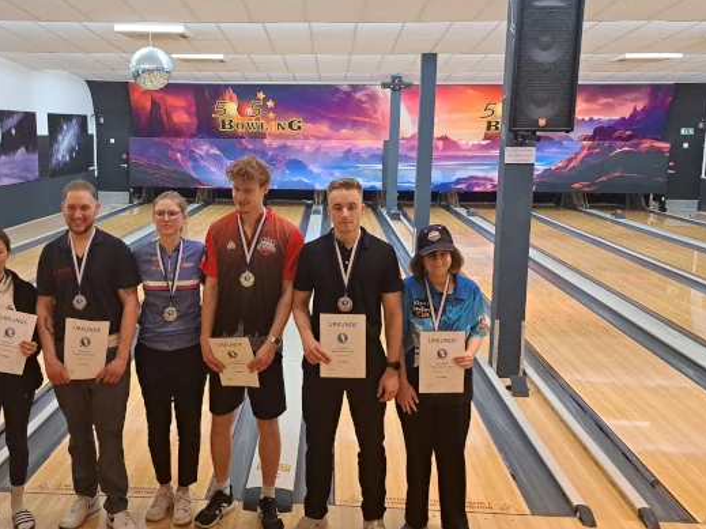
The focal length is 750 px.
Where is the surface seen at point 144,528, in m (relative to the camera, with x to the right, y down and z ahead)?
(-0.89, 1.12, 3.10)

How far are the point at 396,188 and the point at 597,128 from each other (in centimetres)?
546

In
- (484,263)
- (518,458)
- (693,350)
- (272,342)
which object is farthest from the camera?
(484,263)

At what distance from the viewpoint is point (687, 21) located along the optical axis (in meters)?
7.86

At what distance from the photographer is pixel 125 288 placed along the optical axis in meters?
2.90

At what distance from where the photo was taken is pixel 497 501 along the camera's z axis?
3.59 metres

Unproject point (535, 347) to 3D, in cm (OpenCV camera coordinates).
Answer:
(147, 68, 626)

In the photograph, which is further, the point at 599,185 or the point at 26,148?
the point at 599,185

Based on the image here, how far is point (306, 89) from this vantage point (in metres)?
17.7

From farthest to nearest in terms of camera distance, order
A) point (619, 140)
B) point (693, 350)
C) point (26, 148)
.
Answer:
1. point (619, 140)
2. point (26, 148)
3. point (693, 350)

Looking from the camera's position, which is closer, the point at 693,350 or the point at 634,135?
the point at 693,350

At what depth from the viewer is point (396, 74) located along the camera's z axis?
14.8 meters

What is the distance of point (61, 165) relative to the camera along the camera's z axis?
49.8ft

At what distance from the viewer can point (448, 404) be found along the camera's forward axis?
296 cm

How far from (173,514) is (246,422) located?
4.66ft

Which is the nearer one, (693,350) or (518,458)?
(518,458)

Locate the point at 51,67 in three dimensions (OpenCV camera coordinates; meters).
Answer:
(-5.66, -3.71, 13.49)

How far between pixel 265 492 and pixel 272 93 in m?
15.5

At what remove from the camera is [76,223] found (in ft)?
9.25

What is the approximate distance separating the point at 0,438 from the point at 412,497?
7.87ft

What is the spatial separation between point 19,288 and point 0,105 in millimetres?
10773

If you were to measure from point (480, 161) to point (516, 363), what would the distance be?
44.2 ft

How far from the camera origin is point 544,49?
14.6 feet
